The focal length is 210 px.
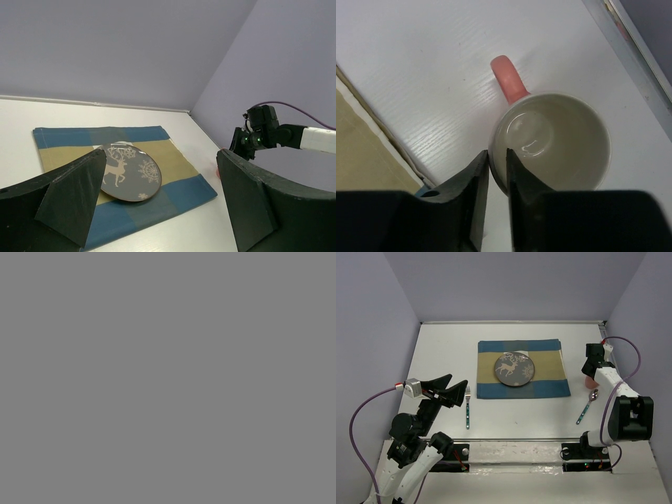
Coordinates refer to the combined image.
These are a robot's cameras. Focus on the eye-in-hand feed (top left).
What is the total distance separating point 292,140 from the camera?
50.5 cm

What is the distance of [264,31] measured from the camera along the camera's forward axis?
2.824ft

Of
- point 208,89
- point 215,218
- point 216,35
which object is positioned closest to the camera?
point 215,218

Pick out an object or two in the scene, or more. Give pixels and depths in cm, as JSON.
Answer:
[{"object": "mat", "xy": [178, 157], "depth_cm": 75.7}, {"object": "plate", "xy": [126, 170], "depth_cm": 58.9}]

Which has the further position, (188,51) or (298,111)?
(188,51)

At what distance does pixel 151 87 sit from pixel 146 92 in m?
0.03

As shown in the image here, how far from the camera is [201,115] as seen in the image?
1129mm

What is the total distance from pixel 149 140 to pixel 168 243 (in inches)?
14.74

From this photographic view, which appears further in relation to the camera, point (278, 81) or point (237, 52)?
point (237, 52)

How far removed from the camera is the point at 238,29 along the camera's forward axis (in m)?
0.95

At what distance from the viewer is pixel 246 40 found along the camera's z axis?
0.92m

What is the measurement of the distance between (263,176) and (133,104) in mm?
880

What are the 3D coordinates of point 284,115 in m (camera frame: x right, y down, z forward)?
(0.456, -0.053, 0.810)

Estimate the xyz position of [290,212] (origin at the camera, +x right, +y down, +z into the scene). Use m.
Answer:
(0.036, 0.025, 0.060)

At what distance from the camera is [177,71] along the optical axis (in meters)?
0.93

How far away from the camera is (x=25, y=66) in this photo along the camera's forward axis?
619 millimetres

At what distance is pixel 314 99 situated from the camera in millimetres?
733

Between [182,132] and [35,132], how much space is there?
561 mm
